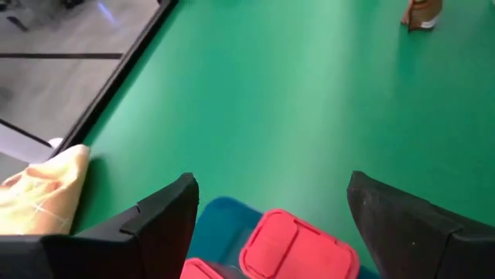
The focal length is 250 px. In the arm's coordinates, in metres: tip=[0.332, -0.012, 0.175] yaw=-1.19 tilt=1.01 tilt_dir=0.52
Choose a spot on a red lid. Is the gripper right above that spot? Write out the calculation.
Red lid: at (291, 251)
Spot straight below the gripper: (289, 231)
Gap right in the image ≈ 0.001 m
Gap up in the image ≈ -0.012 m
Image right, in the arm's axes = (cos(yaw), sin(yaw)) = (cos(-1.19), sin(-1.19)) = (0.372, -0.928)
Image up, in the arm's axes = (-sin(yaw), cos(yaw)) = (0.928, 0.372)
Move = gap right × image right + gap up × image up = 0.001 × (0.372, -0.928) + (-0.012) × (0.928, 0.372) = (-0.011, -0.005) m
Target = tip + move = (0.332, -0.012) + (-0.011, -0.005) = (0.321, -0.017) m
Distance to move = √((-0.011)² + (-0.005)²) = 0.012 m
Lined up (within 0.02 m)? 0.012 < 0.02, so yes
